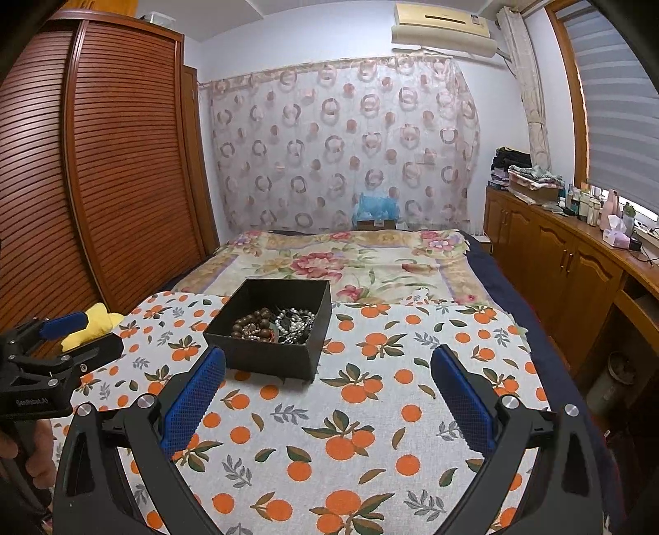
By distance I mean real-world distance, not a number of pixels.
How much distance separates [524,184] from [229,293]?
1807mm

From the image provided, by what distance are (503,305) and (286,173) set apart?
6.136 feet

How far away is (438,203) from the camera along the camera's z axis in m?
1.898

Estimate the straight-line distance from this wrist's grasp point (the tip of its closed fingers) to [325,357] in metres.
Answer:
0.177

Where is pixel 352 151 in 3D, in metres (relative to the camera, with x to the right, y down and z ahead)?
(0.199, -1.023, 1.867)

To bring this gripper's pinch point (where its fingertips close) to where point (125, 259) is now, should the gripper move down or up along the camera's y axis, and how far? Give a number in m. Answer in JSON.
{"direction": "up", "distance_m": 0.110}

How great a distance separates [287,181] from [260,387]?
2.035m

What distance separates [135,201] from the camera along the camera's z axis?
826 mm

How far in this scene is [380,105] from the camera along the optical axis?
5.396ft

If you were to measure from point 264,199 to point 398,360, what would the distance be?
83.69 inches

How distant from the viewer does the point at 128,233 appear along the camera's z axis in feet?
2.647

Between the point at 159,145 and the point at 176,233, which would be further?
the point at 176,233

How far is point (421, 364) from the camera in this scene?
0.269 meters

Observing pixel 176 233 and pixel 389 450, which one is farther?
pixel 176 233

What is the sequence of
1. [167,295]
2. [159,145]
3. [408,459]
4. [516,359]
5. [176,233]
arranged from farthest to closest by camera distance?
[176,233]
[159,145]
[167,295]
[516,359]
[408,459]

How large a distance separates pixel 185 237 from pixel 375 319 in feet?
4.010

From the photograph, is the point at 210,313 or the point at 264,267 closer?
the point at 210,313

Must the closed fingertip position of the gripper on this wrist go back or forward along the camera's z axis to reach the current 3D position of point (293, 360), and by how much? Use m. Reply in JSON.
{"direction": "forward", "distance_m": 0.124}

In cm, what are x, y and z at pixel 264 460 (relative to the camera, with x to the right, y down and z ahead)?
(-5.8, 16.6, 18.1)

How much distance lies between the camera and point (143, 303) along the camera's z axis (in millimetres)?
437

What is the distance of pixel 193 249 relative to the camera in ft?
4.188

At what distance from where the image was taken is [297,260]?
1.251 meters

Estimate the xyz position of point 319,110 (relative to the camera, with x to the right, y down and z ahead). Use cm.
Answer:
(-6.7, -134.7, 173.1)

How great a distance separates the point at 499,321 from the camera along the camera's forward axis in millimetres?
305

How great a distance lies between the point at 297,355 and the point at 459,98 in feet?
7.304

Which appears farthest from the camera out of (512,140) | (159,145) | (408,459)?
(512,140)

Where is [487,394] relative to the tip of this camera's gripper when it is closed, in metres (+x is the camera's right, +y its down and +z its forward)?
(0.052, 0.002, -0.063)
